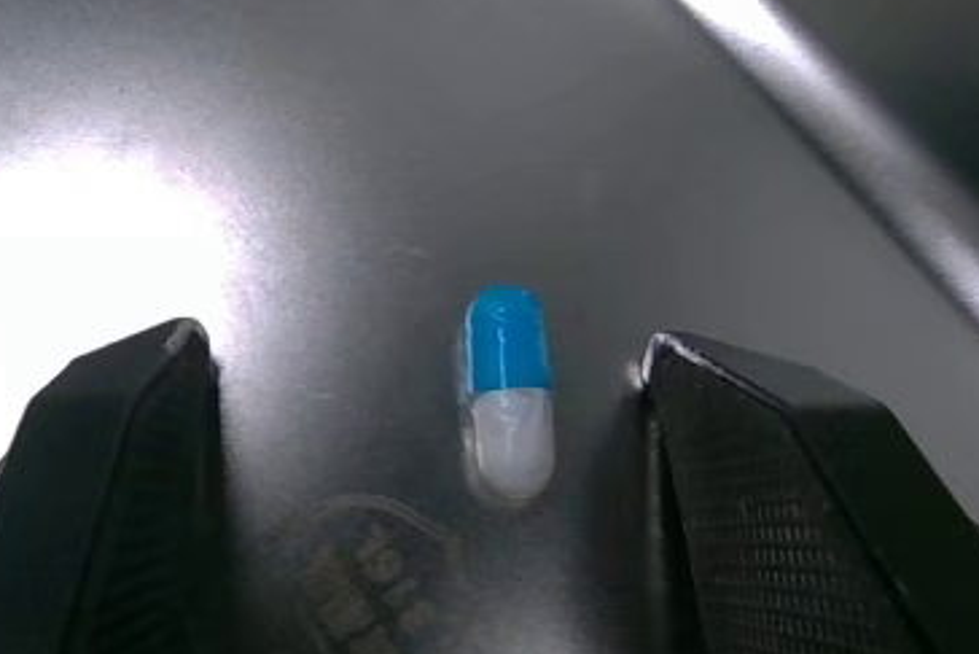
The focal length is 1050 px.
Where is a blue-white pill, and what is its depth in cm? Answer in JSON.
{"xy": [506, 372], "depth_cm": 10.1}
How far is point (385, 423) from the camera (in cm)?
10.3
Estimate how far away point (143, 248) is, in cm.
10.8
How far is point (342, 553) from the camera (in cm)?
9.8
